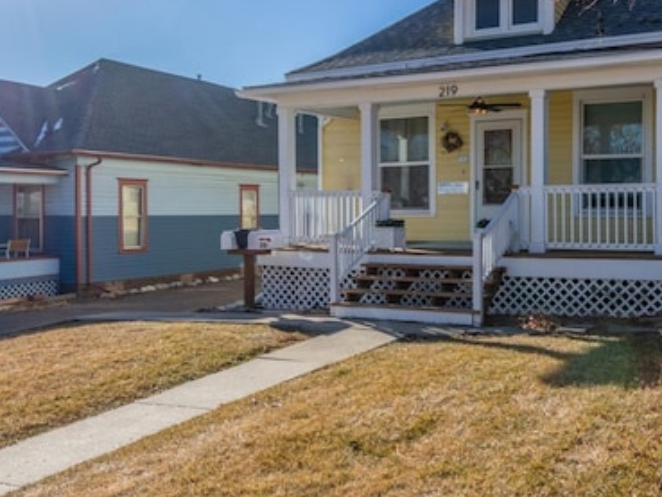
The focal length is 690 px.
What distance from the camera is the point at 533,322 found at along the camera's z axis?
847 centimetres

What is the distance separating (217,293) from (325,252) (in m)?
6.19

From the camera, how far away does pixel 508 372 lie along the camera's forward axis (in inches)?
239

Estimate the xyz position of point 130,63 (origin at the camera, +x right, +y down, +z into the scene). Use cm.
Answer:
(-601, -560, 2151)

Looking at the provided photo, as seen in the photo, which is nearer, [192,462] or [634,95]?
[192,462]

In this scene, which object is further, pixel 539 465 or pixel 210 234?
pixel 210 234

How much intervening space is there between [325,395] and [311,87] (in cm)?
695

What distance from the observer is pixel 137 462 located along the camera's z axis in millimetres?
4602

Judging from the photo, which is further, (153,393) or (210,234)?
(210,234)

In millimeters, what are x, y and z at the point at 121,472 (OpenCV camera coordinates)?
(-1248, 1346, 4435)

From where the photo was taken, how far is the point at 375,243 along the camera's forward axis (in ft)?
36.4

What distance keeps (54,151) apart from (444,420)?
49.8 ft

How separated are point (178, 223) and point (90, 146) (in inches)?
127

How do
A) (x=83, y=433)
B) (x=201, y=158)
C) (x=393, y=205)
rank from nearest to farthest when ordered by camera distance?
(x=83, y=433)
(x=393, y=205)
(x=201, y=158)

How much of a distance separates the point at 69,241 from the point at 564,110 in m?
12.3

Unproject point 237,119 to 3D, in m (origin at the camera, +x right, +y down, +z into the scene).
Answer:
(-3.06, -4.31, 23.40)

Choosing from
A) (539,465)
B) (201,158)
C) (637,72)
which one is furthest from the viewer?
(201,158)

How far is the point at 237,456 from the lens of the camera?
4.43 metres

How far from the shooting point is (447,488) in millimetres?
3675

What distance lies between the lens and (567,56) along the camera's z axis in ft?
31.2

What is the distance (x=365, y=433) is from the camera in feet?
15.3

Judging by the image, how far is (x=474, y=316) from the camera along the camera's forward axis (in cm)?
880

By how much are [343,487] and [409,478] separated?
367mm
